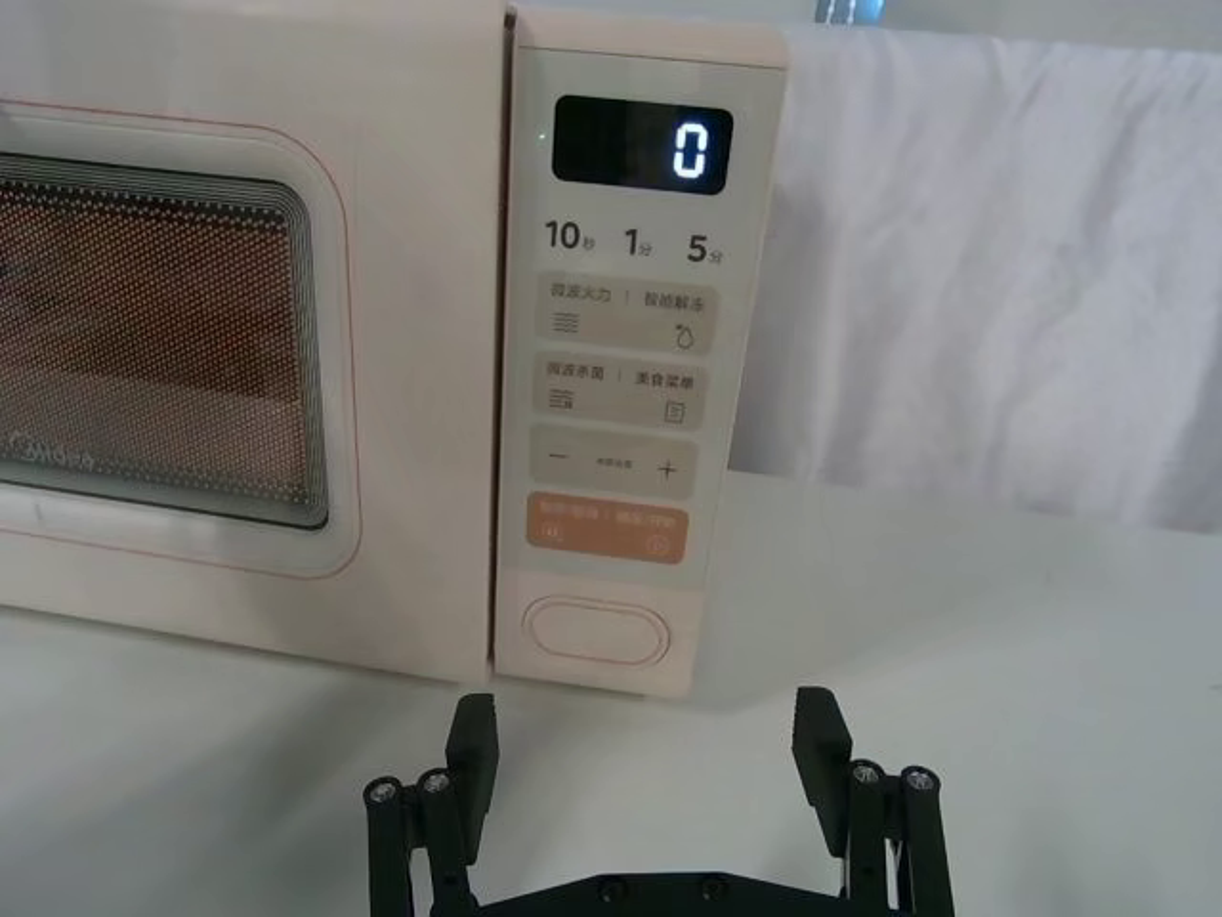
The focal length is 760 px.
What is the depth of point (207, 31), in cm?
22.0
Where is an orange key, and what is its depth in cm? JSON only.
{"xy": [596, 522], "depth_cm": 27.5}
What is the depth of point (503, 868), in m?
0.24
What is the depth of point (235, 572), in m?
0.30
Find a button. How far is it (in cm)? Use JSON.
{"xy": [596, 633], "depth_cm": 29.5}
